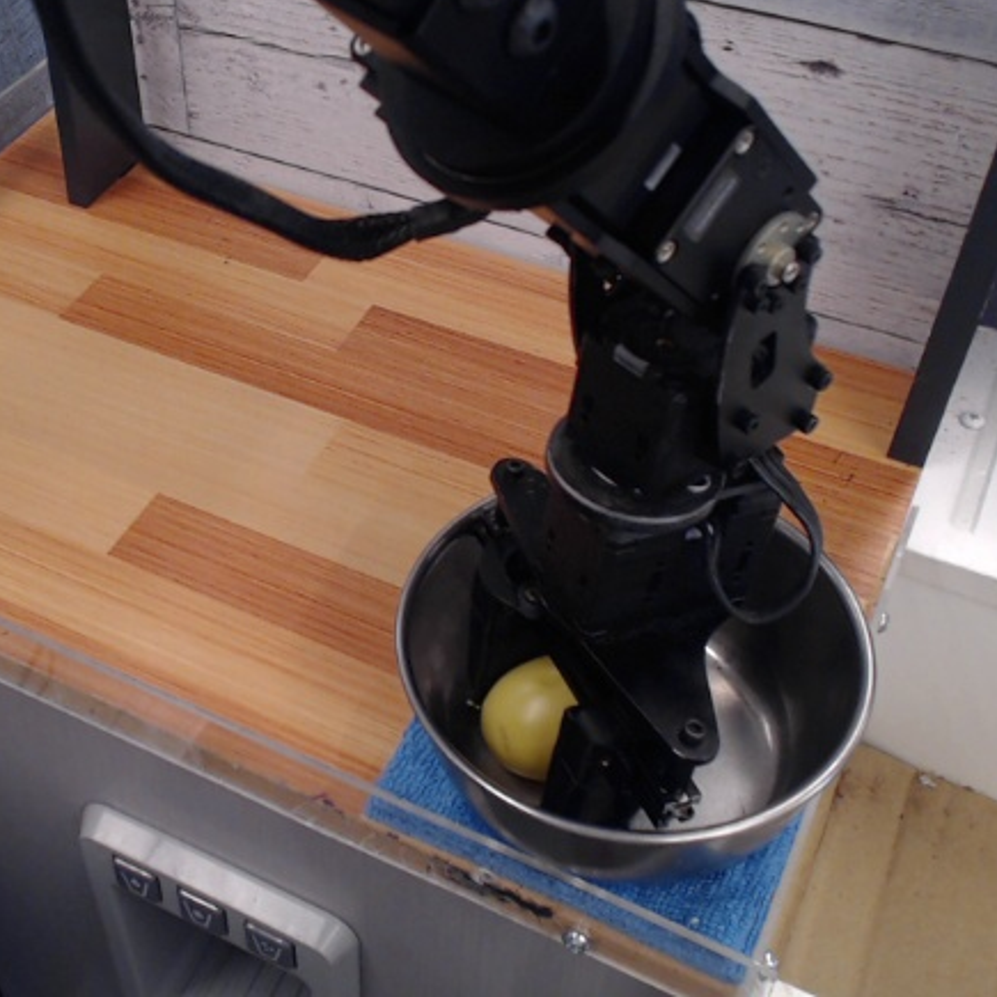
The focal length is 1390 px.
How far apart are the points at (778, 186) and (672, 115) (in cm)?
3.4
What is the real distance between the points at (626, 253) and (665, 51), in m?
0.045
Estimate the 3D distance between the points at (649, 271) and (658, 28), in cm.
5.2
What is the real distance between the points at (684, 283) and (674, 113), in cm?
3.4
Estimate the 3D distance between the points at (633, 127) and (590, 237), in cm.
3.8
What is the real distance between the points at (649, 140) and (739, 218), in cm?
3.0
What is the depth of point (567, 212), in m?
0.228
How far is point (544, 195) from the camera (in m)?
0.206
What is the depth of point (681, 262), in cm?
24.5
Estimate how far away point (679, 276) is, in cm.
24.7
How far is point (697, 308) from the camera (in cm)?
26.0
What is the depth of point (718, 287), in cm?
25.8
